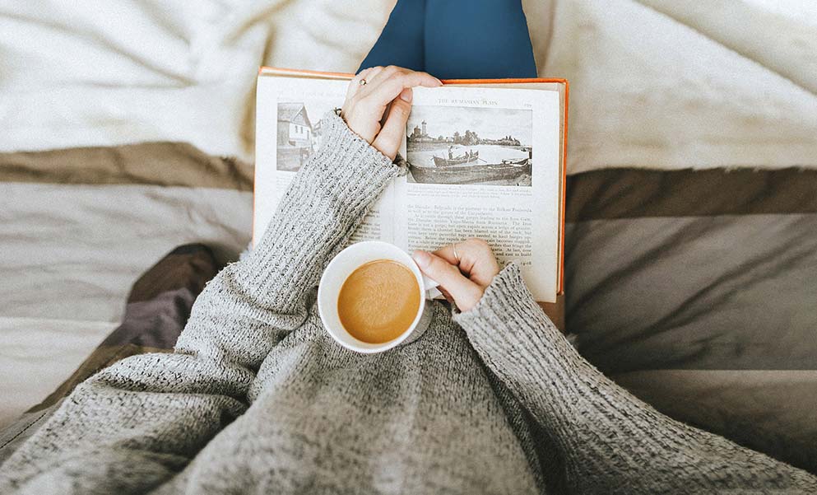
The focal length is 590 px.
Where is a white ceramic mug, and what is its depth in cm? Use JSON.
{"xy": [343, 273], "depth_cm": 50.1}
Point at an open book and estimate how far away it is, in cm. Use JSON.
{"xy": [447, 164], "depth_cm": 56.3}
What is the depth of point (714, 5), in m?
0.741
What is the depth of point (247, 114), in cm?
70.0
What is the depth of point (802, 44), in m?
0.718
